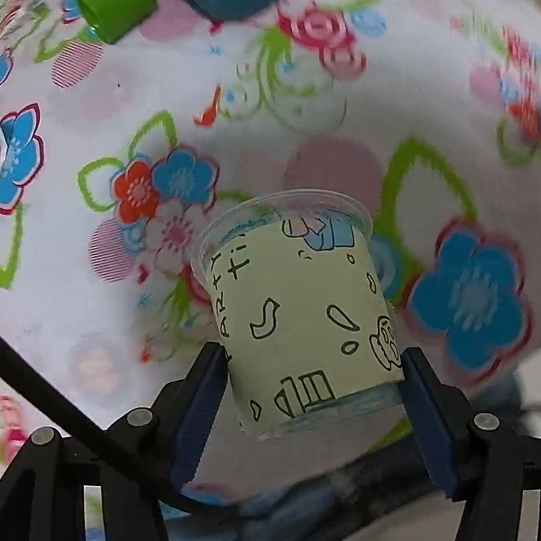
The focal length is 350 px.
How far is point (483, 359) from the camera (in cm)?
18.2
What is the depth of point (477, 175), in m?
0.195
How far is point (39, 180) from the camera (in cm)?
18.9
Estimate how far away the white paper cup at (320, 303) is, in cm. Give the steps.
Real size ≈ 5.4 cm
Opposite edges: (219, 329), (380, 288)
Size in the image = √((380 - 219)² + (329 - 288)²) = 166 px
Distance from the camera = focal length · real size / size in the image = 350 · 5.4 / 166 = 11.4 cm
